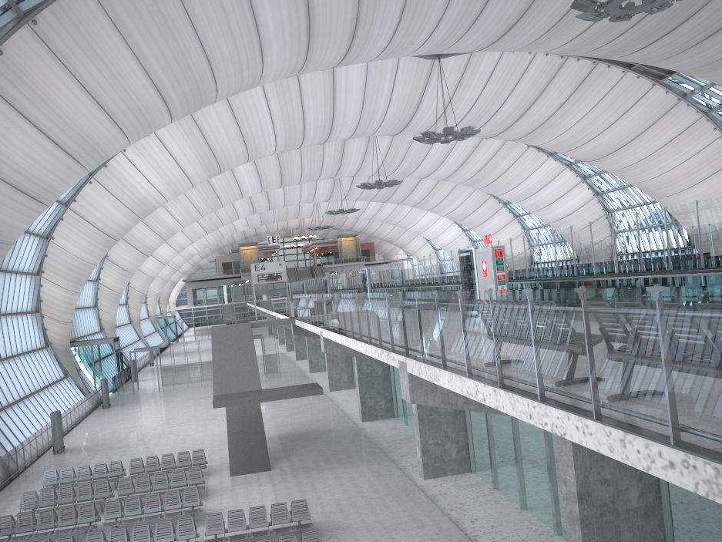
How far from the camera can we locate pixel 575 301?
5.56 metres

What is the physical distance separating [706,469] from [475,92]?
42886mm

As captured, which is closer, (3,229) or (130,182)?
(3,229)

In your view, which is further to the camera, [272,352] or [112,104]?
[272,352]

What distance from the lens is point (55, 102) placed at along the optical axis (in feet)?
75.9

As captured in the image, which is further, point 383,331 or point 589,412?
point 383,331

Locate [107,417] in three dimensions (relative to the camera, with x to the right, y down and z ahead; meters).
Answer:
(-14.55, 8.40, 39.01)

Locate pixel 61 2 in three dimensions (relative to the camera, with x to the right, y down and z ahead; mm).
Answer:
(-9137, -8174, 20669)

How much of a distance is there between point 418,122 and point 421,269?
19004 millimetres

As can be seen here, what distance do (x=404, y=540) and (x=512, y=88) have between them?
114 ft

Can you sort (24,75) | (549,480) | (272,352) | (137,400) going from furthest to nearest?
(272,352)
(137,400)
(24,75)
(549,480)

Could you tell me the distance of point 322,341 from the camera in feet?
69.6

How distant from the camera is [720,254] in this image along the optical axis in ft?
41.8

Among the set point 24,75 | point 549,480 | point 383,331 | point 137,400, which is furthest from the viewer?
point 137,400

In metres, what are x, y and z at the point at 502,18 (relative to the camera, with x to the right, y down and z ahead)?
(6.08, -10.90, 29.53)

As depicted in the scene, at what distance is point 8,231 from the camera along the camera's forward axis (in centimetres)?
2608

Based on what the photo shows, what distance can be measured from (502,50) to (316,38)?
39.7ft

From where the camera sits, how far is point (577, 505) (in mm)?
11729

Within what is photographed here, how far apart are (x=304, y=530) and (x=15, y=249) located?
2607 cm

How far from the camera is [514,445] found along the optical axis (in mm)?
18089

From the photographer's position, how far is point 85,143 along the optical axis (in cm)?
2562

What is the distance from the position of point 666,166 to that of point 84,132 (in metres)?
41.3

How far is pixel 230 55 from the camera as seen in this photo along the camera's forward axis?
26.0 m
